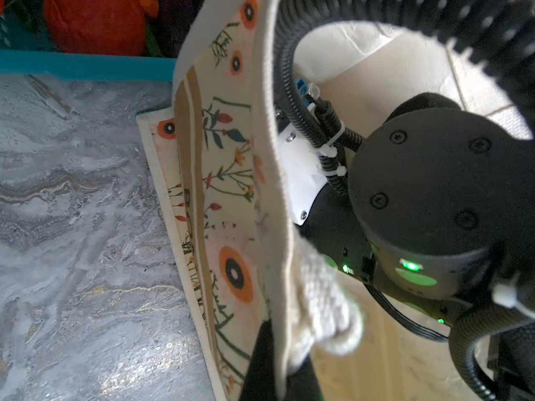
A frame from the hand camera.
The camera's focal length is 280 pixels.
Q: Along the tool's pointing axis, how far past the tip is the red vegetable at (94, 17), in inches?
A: 7.7in
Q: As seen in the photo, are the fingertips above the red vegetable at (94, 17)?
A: no
